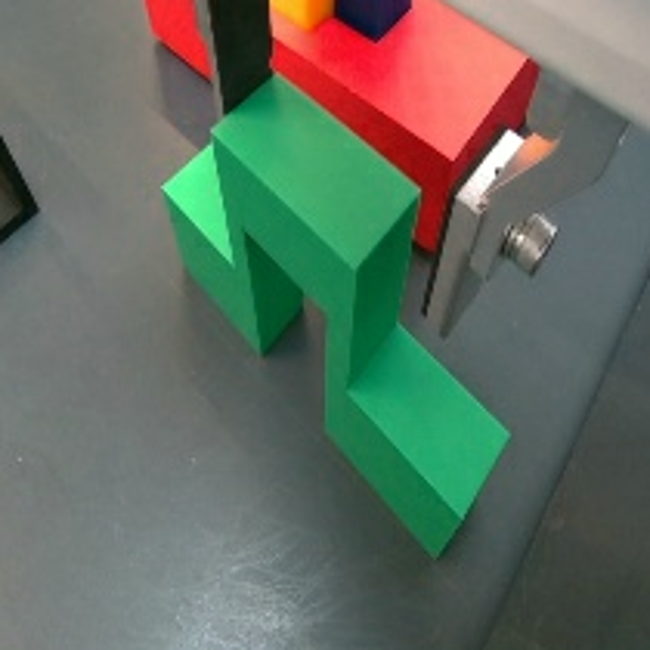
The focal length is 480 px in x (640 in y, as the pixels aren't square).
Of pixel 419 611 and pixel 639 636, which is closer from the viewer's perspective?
pixel 639 636

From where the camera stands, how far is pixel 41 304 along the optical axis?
9.45 inches

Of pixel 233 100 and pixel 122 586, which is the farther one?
pixel 122 586

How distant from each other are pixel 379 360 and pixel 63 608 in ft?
0.464

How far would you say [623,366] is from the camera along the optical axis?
21.5cm

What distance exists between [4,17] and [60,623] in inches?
12.90

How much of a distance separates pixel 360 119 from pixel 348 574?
0.507ft

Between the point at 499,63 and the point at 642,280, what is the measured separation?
0.371ft

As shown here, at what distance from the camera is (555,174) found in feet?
0.312

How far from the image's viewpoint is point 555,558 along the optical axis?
180 mm

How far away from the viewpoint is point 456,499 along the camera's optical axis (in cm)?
16.1

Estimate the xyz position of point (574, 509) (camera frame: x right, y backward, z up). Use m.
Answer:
(0.095, -0.188, -0.052)

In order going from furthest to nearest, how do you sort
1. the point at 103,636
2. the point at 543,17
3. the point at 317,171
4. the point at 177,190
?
the point at 177,190 → the point at 103,636 → the point at 317,171 → the point at 543,17

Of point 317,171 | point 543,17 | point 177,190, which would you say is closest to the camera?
point 543,17

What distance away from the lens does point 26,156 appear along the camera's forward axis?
282mm

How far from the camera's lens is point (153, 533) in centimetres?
19.8

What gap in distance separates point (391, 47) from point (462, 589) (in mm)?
189

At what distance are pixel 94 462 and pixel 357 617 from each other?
121 mm

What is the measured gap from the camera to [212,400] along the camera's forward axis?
22.2 cm

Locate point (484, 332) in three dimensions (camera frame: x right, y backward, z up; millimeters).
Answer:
(78, -239, -3)

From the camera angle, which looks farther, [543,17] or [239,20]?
[239,20]

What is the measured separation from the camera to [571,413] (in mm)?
223

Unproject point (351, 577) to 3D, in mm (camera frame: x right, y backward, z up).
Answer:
(10, -193, -74)
